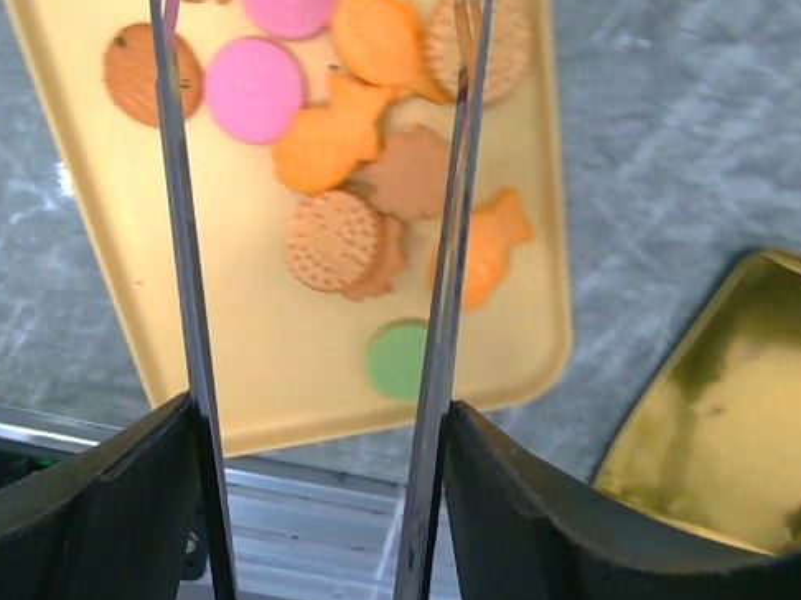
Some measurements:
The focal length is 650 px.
In the camera image, is the yellow tray at pixel (290, 342) up or down from the orange cookie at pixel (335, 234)? -> Down.
Lateral avoidance of the yellow tray at pixel (290, 342): which direction should the gripper move? -> Right.
